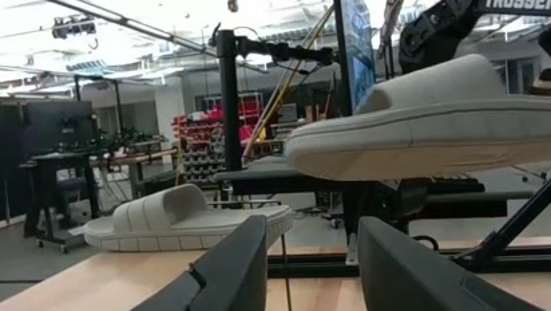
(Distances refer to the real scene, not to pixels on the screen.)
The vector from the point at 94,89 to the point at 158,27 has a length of 3 feet.
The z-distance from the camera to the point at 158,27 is 16 feet.
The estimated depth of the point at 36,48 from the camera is 16 feet.
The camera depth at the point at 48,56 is 16 feet.
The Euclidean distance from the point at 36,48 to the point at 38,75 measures 1 foot.
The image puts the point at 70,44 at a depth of 16 feet.
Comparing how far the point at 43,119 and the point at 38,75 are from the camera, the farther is the point at 38,75.
